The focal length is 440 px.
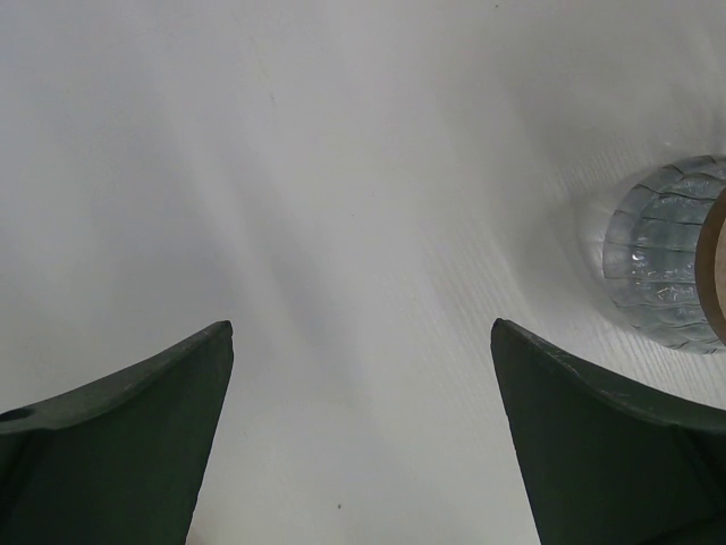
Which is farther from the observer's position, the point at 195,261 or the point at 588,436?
the point at 195,261

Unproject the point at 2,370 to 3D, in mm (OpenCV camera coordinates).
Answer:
(-262, 68, 316)

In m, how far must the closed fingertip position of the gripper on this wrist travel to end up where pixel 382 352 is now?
0.142

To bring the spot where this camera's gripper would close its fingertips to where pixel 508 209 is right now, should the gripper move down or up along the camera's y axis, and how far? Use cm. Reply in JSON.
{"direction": "up", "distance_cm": 5.9}

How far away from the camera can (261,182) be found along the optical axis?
0.287 meters

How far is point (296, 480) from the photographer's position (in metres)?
0.300

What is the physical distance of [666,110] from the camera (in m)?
0.259

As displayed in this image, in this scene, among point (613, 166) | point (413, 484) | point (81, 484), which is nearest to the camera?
point (81, 484)

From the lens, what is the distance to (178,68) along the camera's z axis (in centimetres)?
28.6

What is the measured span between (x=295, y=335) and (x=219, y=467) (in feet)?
0.357

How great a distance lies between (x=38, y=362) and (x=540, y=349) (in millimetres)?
346

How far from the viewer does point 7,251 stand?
30.8cm

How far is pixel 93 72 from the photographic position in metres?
0.292

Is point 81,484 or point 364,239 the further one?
point 364,239

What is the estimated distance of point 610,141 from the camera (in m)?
0.264

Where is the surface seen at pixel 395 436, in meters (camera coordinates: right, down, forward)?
(0.019, 0.105, 0.291)

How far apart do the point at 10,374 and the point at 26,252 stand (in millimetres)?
89

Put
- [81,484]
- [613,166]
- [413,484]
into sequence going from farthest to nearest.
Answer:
[413,484]
[613,166]
[81,484]

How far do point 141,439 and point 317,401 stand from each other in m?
0.213

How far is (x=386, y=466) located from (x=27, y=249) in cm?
28.9

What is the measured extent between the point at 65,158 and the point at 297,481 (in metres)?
0.271

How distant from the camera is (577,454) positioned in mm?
89

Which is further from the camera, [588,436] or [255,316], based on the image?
[255,316]

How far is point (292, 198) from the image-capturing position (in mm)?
286

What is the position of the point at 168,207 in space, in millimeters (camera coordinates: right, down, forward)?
(-132, -46, 294)

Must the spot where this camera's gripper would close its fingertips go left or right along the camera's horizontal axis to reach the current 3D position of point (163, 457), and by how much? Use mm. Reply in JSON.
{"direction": "left", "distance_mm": 43}

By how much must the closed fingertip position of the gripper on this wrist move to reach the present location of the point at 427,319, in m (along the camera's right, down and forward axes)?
(0.040, 0.010, 0.134)
